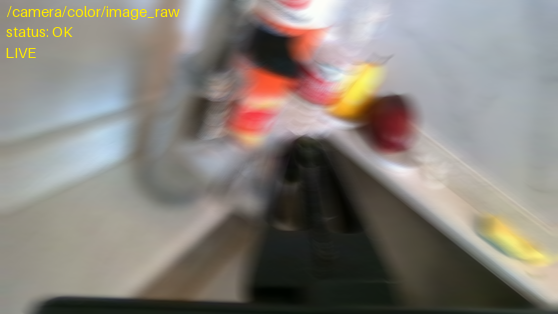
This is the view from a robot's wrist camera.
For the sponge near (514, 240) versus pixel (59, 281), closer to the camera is pixel (59, 281).
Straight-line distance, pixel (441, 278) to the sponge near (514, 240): 13.1 centimeters.
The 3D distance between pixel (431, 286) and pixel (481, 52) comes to 41.0 centimeters.
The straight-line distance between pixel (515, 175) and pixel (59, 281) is 65.9 centimeters.
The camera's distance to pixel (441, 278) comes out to 48.7 centimeters.
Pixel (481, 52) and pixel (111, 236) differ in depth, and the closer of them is pixel (111, 236).
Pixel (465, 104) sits 49.3 centimeters from the camera.
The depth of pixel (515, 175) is 50.5 centimeters.
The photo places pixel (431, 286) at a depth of 50.2 centimeters.
